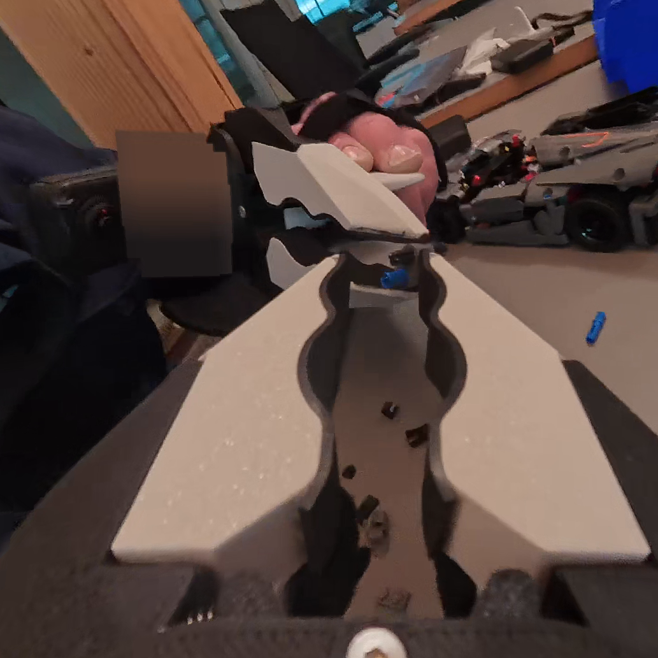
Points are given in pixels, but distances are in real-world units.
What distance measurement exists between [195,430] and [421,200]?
0.685 feet

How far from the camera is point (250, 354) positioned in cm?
9.7

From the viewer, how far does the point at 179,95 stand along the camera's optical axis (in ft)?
2.42

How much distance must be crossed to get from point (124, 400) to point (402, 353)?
213mm

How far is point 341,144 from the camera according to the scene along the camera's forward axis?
216mm

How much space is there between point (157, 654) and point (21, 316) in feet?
1.06

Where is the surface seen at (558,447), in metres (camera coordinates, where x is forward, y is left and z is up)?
(0.074, -0.035, -0.018)

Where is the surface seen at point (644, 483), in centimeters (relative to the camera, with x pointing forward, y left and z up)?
(6.8, -4.4, -2.1)

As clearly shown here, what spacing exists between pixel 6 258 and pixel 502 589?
35.0 cm

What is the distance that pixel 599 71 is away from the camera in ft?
2.07

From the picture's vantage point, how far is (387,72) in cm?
124.7

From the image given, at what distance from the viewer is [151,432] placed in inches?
3.26

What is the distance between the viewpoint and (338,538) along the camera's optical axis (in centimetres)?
28.0

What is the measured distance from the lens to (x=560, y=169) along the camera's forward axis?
13.67 inches

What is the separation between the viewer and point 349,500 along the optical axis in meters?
0.30

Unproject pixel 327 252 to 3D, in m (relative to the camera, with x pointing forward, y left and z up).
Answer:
(0.223, -0.001, 0.034)
